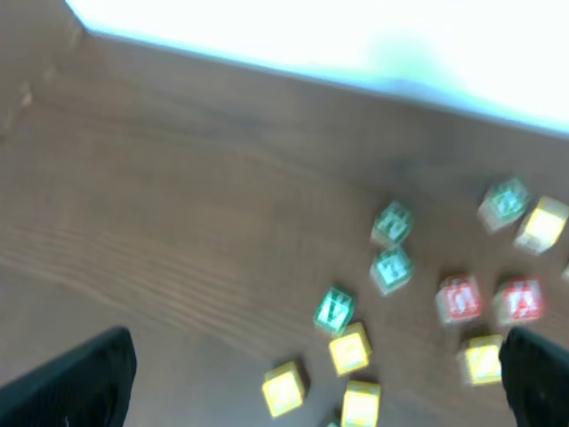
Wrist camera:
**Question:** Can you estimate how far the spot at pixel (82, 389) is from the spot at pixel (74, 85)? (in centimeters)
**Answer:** 59.6 cm

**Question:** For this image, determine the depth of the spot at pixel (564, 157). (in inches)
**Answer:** 16.6 in

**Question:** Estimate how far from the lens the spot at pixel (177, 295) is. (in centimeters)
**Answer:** 43.0 cm

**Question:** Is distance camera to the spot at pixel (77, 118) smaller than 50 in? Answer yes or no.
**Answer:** yes

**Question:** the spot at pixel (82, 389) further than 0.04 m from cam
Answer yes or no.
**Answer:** yes

